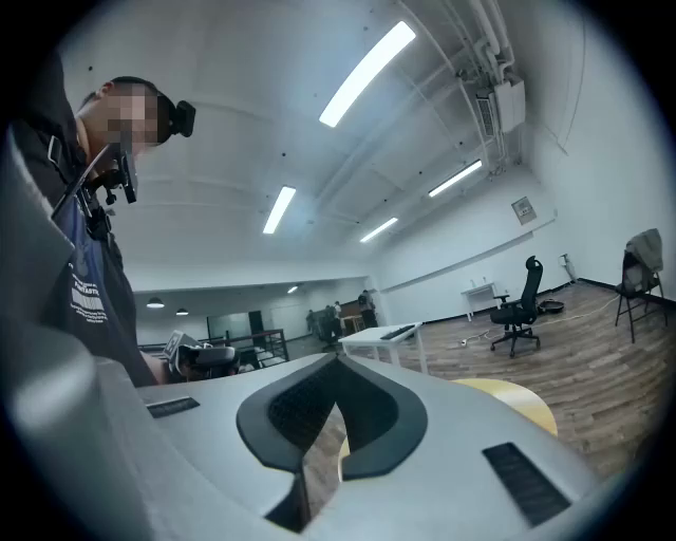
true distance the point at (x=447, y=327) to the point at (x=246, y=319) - 6.23 meters
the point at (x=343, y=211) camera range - 4.42 meters
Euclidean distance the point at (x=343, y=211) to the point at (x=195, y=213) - 3.86 meters
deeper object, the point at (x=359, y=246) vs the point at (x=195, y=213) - The point at (x=359, y=246)
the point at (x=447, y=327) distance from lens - 3.76 meters
